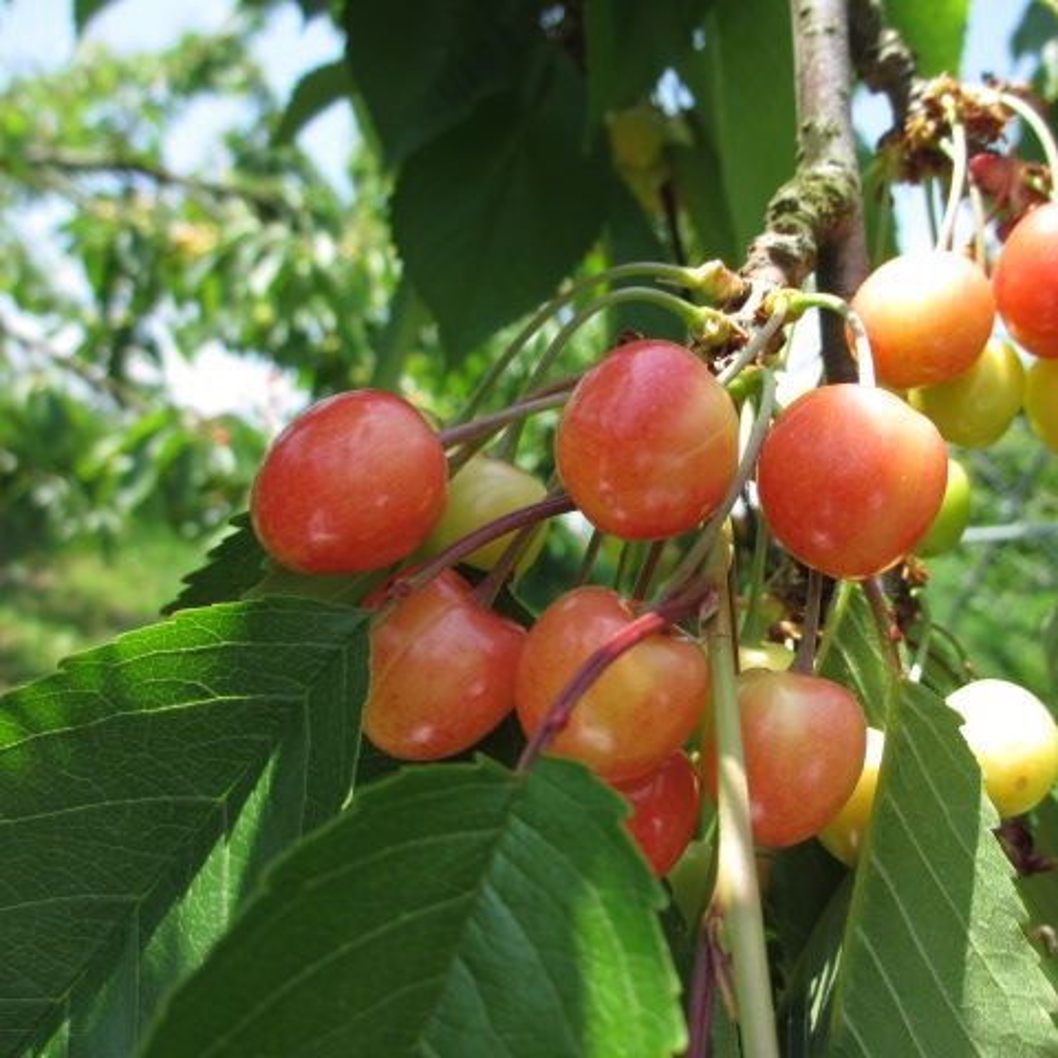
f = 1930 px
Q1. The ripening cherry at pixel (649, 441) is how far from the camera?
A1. Roughly 19.2cm.

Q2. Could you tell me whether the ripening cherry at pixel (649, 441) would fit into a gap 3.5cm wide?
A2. Yes.

